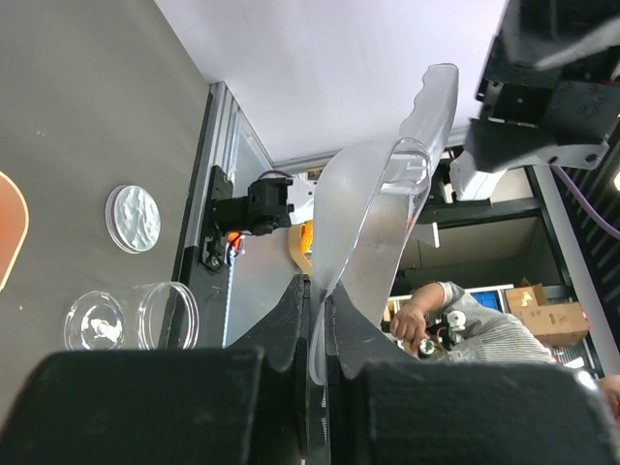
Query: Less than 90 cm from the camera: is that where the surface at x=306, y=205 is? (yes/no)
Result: yes
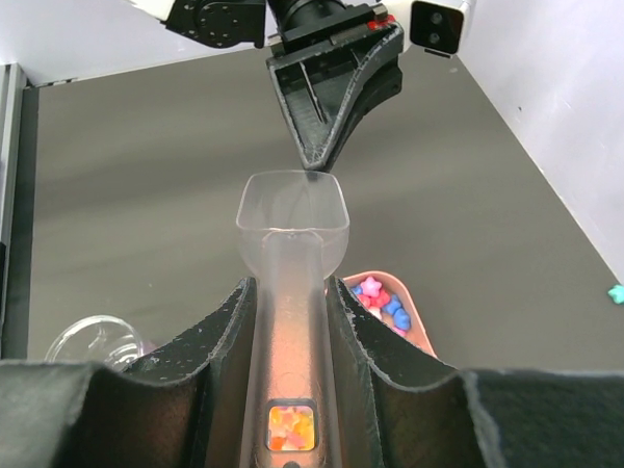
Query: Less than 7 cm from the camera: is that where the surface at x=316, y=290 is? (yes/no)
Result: no
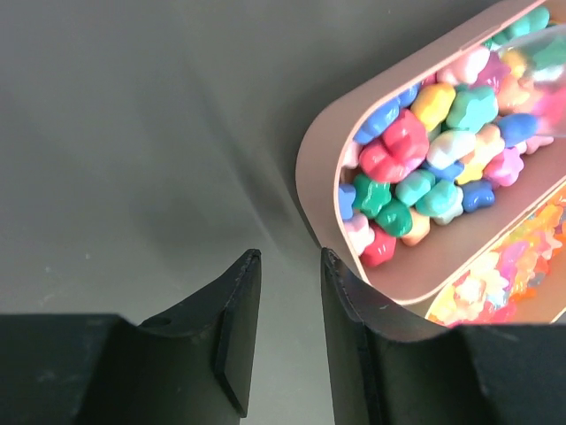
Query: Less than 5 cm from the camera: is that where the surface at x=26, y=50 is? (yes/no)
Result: no
